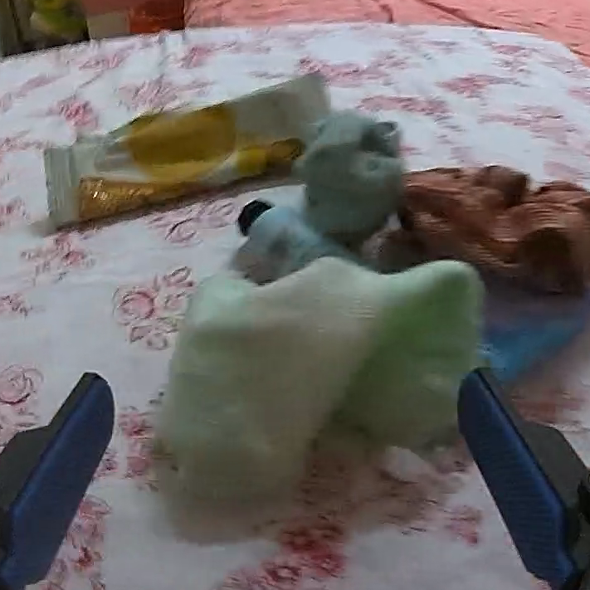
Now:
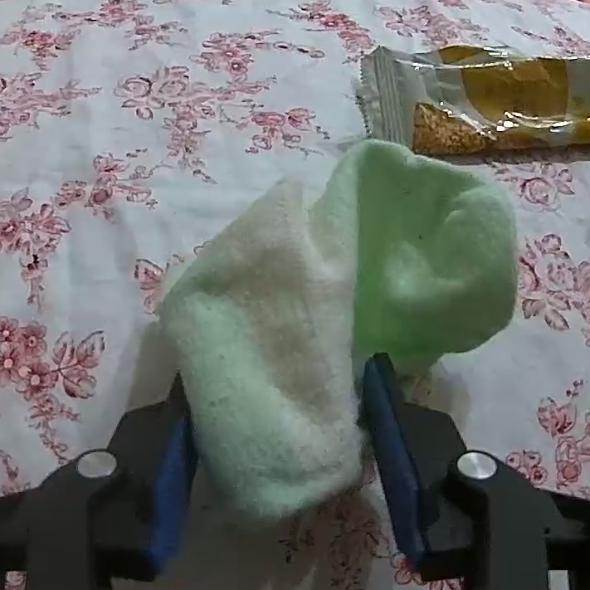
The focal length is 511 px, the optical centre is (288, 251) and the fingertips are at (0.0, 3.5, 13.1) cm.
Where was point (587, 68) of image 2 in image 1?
[254, 103]
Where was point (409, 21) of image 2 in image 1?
[143, 94]
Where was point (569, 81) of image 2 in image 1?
[235, 120]
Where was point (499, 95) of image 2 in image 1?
[163, 152]
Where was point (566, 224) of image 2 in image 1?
[203, 255]
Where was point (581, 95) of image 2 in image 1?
[249, 129]
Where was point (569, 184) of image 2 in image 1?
[225, 217]
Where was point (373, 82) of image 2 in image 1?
[49, 170]
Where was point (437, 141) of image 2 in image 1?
[99, 206]
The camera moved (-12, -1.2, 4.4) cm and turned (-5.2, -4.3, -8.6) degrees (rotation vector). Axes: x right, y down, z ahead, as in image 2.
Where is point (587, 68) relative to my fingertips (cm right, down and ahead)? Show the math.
Same point in image 1: (254, 103)
Lens distortion: too large to triangulate
Estimated depth: about 18.9 cm
Right of the camera: about 13.4 cm
Down from the camera: about -8.2 cm
From the fingertips = (right, down, depth) - fingertips = (13.4, -8.2, 18.9) - (0.0, 3.5, 13.1) = (13.4, -11.7, 5.8) cm
If I closed now, would that point be between the fingertips? no
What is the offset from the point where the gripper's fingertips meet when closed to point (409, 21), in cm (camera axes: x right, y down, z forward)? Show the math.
Same point in image 1: (143, 94)
Lens distortion: too large to triangulate
Estimated depth: about 25.9 cm
Right of the camera: about 6.7 cm
Down from the camera: about -12.8 cm
From the fingertips = (right, down, depth) - fingertips = (6.7, -12.8, 25.9) - (0.0, 3.5, 13.1) = (6.7, -16.3, 12.8) cm
If I closed now, would that point be between the fingertips? no
